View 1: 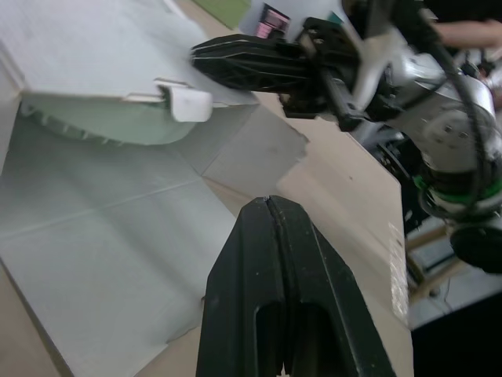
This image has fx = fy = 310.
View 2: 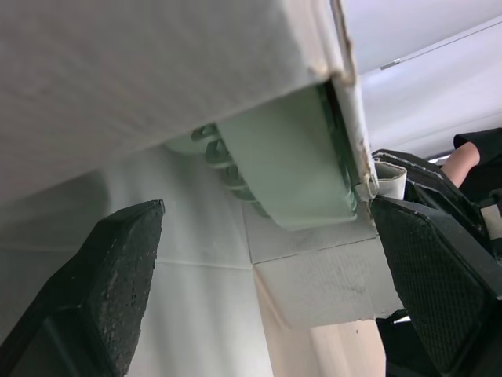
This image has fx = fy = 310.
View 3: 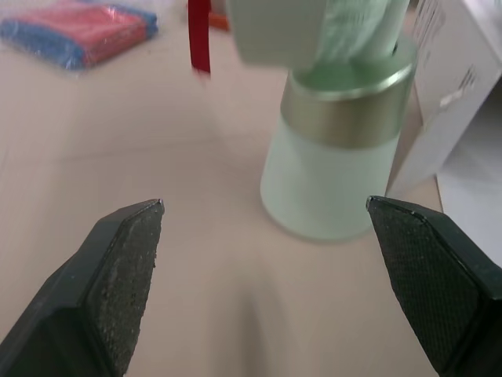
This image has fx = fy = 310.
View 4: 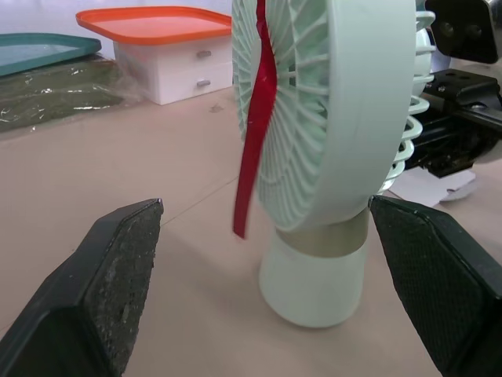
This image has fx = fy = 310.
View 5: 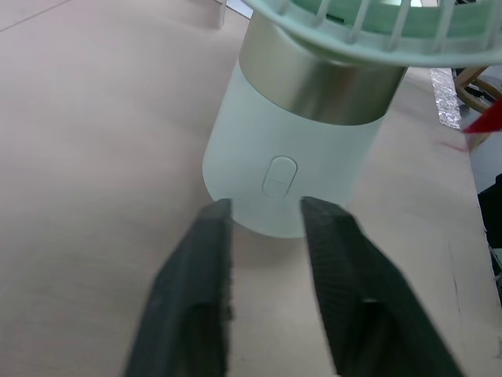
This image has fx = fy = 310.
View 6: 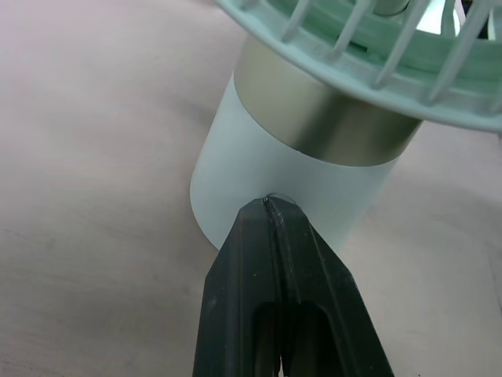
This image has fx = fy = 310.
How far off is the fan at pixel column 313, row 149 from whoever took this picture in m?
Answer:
About 0.087 m.
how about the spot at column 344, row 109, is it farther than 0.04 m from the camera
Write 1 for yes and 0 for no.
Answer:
1
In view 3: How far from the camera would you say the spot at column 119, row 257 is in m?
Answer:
About 0.067 m.
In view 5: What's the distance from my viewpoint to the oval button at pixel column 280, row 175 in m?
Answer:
About 0.125 m.
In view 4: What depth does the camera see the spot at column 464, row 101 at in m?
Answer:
About 0.159 m.
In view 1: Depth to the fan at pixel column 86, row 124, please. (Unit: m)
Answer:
About 0.127 m.
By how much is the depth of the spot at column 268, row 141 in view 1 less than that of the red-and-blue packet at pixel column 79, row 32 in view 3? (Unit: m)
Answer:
0.109 m.
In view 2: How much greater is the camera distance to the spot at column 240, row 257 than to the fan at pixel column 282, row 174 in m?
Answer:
About 0.084 m.
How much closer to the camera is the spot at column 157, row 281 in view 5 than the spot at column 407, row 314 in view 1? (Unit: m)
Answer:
0.258 m.
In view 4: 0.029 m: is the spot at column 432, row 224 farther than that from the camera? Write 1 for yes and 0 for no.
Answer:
1
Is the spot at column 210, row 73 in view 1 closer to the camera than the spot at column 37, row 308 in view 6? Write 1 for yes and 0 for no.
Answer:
0
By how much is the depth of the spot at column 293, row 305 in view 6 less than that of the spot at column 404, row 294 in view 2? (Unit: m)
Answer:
0.022 m.
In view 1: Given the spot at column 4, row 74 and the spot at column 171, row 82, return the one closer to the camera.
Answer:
The spot at column 4, row 74.
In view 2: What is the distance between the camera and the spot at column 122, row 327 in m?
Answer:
About 0.067 m.
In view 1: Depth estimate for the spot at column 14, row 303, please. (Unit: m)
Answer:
About 0.121 m.
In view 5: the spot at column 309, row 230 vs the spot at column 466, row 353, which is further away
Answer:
The spot at column 466, row 353.
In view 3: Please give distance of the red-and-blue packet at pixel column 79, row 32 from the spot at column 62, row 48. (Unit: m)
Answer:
About 0.040 m.
